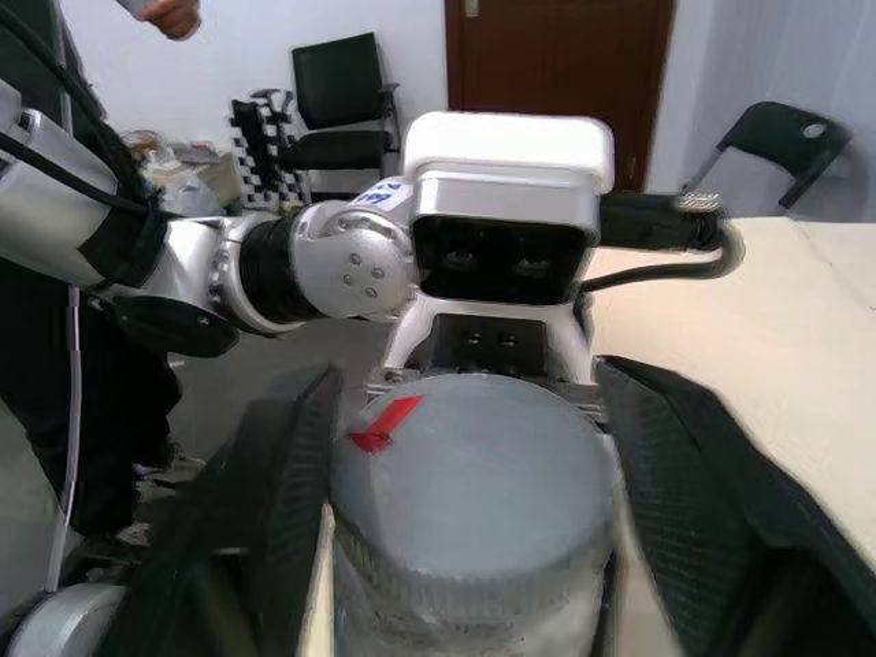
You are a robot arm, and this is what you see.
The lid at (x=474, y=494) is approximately 4 centimetres in width.
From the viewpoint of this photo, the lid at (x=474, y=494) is 8 centimetres away.
